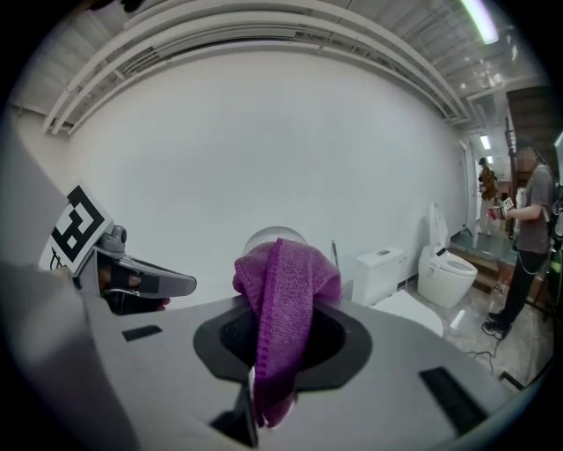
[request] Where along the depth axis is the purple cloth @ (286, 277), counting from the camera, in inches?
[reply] 3.2 inches
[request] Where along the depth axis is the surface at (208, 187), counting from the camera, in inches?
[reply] 32.3 inches
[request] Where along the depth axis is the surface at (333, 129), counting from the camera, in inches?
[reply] 35.1 inches
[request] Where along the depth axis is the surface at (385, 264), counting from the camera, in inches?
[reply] 27.8 inches
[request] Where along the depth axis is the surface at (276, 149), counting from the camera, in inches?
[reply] 33.6 inches
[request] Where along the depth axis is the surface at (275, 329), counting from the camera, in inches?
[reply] 2.6 inches
